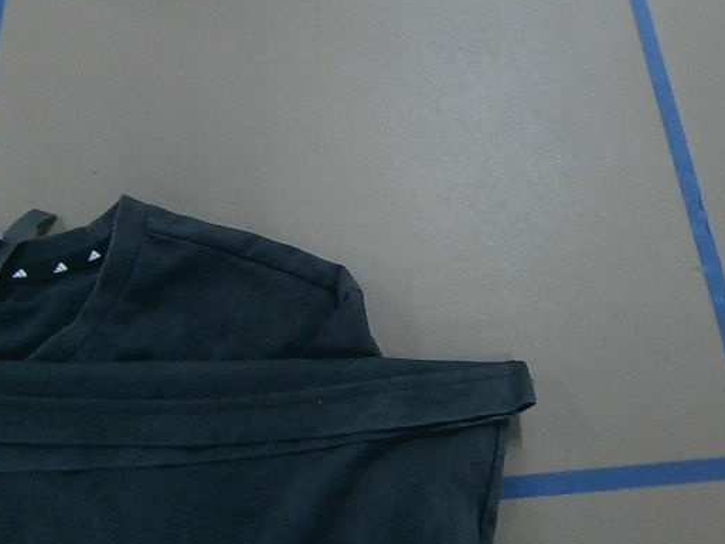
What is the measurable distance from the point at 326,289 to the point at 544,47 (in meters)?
0.195

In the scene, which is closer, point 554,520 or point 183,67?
point 554,520

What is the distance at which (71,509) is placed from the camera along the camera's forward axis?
0.307 m

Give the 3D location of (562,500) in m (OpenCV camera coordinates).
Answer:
(0.091, 0.104, 0.298)

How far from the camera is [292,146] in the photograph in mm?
369

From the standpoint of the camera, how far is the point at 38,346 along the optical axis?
33.6 cm

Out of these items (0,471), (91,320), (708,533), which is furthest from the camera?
(91,320)

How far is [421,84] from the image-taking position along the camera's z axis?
1.240 ft

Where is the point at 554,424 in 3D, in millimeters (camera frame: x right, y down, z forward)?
(91, 72, 310)

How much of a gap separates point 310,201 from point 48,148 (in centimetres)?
15.8

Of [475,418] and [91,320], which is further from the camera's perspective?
[91,320]

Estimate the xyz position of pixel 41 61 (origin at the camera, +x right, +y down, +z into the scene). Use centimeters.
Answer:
(-19.6, -12.9, 39.9)

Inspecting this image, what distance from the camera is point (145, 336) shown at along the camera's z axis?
13.27 inches

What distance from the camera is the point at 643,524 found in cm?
29.2

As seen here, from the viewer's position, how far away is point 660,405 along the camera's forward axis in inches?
12.17

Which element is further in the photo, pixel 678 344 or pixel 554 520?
pixel 678 344

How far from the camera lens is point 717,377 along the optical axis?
0.312m

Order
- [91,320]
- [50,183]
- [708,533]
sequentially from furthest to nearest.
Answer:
1. [50,183]
2. [91,320]
3. [708,533]

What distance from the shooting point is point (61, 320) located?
0.342m

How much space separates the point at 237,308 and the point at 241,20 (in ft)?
0.607

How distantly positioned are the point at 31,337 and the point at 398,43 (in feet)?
0.855

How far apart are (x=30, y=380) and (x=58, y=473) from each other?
48 millimetres

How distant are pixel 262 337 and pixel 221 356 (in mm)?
22
